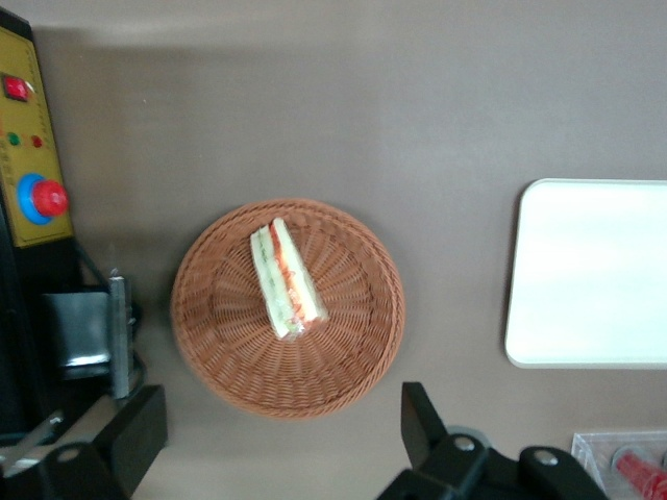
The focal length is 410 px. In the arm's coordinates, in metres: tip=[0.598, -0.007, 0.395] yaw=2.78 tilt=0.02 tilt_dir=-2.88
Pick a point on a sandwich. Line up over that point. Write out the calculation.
Sandwich: pixel (281, 283)
Spot straight below the gripper: (320, 251)
Error right in the image ≈ -0.042 m
Error up in the image ≈ -0.024 m
Image right, in the arm's axes = (cos(yaw), sin(yaw)) = (cos(2.78), sin(2.78)) = (-0.935, 0.354)
Image up, in the arm's axes = (-sin(yaw), cos(yaw)) = (-0.354, -0.935)
Move = error right * image right + error up * image up = -0.042 * (-0.935, 0.354) + (-0.024) * (-0.354, -0.935) = (0.048, 0.008) m
Target = tip + move = (0.598, -0.007) + (0.048, 0.008) = (0.646, 0.001) m
Length of the move = sqrt(0.048^2 + 0.008^2) = 0.049 m
Already lined up (within 0.02 m)? 0.049 >= 0.02, so no
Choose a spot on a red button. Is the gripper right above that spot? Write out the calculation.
Red button: pixel (42, 198)
Spot straight below the gripper: (320, 251)
Error right in the image ≈ -0.309 m
Error up in the image ≈ 0.076 m
Image right, in the arm's axes = (cos(yaw), sin(yaw)) = (cos(2.78), sin(2.78)) = (-0.935, 0.354)
Image up, in the arm's axes = (-sin(yaw), cos(yaw)) = (-0.354, -0.935)
Move = error right * image right + error up * image up = -0.309 * (-0.935, 0.354) + 0.076 * (-0.354, -0.935) = (0.262, -0.180) m
Target = tip + move = (0.598, -0.007) + (0.262, -0.180) = (0.860, -0.187) m
Length of the move = sqrt(0.262^2 + (-0.180)^2) = 0.318 m
Lined up (within 0.02 m)? 0.318 >= 0.02, so no
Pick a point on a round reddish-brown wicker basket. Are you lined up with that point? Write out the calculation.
Round reddish-brown wicker basket: pixel (208, 354)
Spot straight below the gripper: (320, 251)
Error right in the image ≈ -0.151 m
Error up in the image ≈ -0.134 m
Image right, in the arm's axes = (cos(yaw), sin(yaw)) = (cos(2.78), sin(2.78)) = (-0.935, 0.354)
Image up, in the arm's axes = (-sin(yaw), cos(yaw)) = (-0.354, -0.935)
Move = error right * image right + error up * image up = -0.151 * (-0.935, 0.354) + (-0.134) * (-0.354, -0.935) = (0.189, 0.072) m
Target = tip + move = (0.598, -0.007) + (0.189, 0.072) = (0.787, 0.065) m
Length of the move = sqrt(0.189^2 + 0.072^2) = 0.202 m
Lined up (within 0.02 m)? 0.202 >= 0.02, so no
